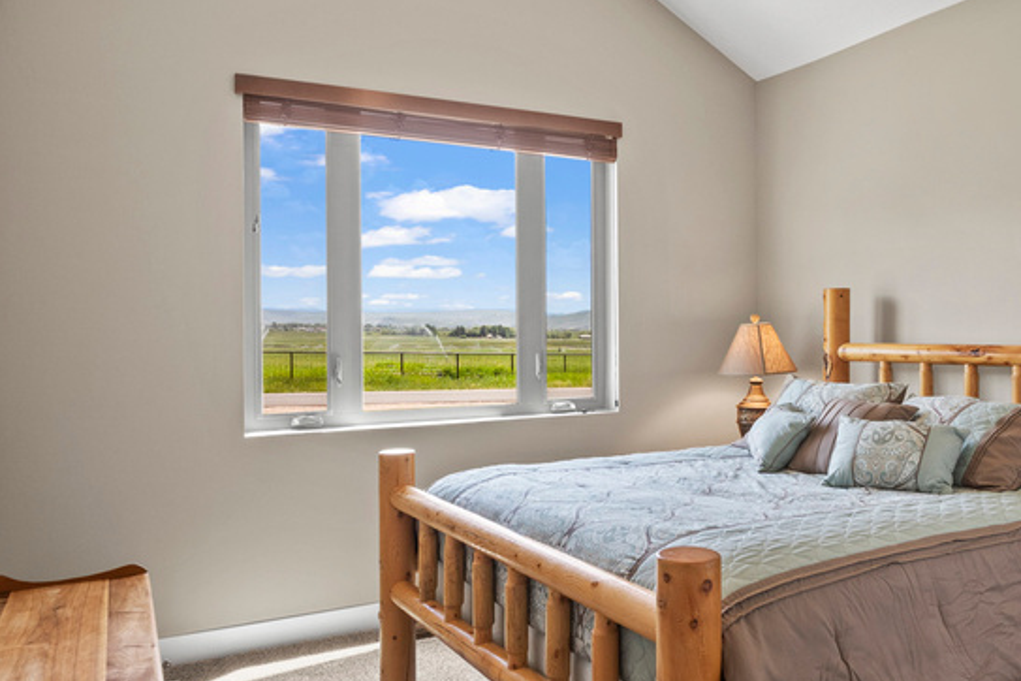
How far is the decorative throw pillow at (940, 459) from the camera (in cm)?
266.2
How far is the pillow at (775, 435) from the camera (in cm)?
307.2
